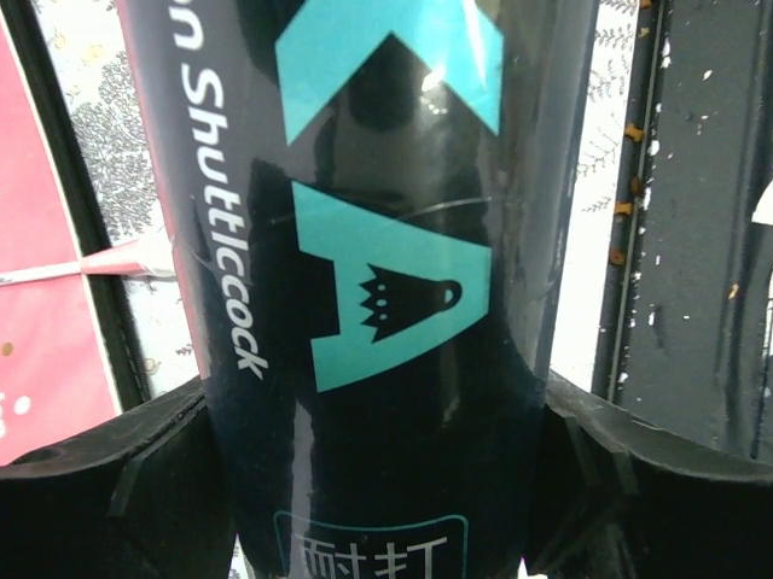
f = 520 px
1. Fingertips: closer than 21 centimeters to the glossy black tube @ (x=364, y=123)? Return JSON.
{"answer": true}
